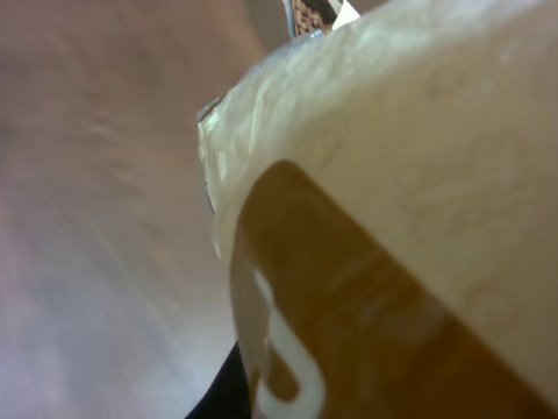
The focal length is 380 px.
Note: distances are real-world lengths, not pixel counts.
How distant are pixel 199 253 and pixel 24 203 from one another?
0.563 ft

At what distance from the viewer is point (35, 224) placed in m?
0.363

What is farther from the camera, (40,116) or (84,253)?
(40,116)

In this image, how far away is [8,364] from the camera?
1.042 feet

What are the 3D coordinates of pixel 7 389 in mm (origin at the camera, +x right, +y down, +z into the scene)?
(-220, 146, 312)

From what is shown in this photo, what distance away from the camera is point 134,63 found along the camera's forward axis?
1.532 ft

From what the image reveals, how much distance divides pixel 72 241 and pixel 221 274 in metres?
0.148

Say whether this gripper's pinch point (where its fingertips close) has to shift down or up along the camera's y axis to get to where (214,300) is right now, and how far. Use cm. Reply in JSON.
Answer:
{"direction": "down", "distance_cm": 6.1}

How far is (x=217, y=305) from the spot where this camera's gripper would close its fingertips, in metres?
0.315

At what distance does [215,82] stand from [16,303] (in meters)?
0.334

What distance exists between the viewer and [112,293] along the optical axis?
365mm

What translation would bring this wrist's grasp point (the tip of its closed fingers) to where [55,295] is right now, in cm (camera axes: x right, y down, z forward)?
(-20.6, 4.3, 25.3)

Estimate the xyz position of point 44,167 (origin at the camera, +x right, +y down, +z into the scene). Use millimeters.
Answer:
(-235, -43, 385)

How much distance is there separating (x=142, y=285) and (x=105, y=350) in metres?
0.065

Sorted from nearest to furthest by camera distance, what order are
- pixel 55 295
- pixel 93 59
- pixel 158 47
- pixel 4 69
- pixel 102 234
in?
pixel 55 295 < pixel 102 234 < pixel 4 69 < pixel 93 59 < pixel 158 47

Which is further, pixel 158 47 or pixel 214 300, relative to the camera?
pixel 158 47

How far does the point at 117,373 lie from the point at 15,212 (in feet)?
0.584

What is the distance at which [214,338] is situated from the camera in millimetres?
383

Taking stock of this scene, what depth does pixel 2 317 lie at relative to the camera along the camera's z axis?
0.328m

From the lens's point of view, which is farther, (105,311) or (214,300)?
(214,300)

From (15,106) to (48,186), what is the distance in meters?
0.097

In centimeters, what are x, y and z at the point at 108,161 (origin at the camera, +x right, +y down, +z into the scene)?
(-18.3, -5.2, 41.1)

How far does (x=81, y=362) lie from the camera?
1.102ft

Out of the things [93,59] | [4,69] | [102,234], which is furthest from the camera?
[93,59]

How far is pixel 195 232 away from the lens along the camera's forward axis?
417mm

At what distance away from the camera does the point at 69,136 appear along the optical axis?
1.329ft
